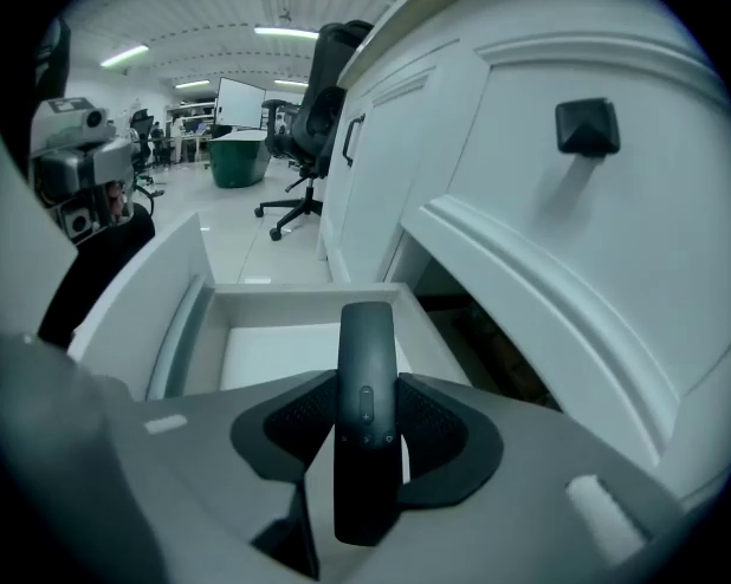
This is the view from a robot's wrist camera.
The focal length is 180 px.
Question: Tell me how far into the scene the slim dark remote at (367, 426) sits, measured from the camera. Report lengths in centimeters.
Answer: About 9 centimetres

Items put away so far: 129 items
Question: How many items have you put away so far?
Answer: I have put away 129 items so far.

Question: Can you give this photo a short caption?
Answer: Dark handheld device above an open drawer

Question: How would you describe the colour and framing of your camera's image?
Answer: Cool greenish tint, fisheye view with dark corners

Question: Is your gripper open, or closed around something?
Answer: Closed around a dark device

